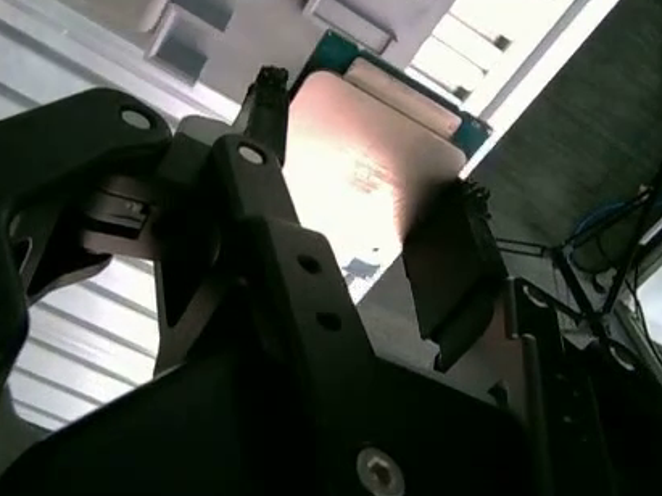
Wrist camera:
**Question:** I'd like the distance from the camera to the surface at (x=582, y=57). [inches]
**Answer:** Approximately 49.3 inches

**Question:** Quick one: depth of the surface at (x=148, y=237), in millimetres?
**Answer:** Approximately 105 millimetres

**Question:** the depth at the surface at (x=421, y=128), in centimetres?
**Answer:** Approximately 14.0 centimetres

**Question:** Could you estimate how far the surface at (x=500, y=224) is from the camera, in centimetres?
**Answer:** Approximately 148.8 centimetres

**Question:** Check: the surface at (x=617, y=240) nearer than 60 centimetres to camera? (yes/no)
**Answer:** No

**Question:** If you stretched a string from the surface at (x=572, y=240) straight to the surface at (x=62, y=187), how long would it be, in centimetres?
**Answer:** Approximately 140.9 centimetres

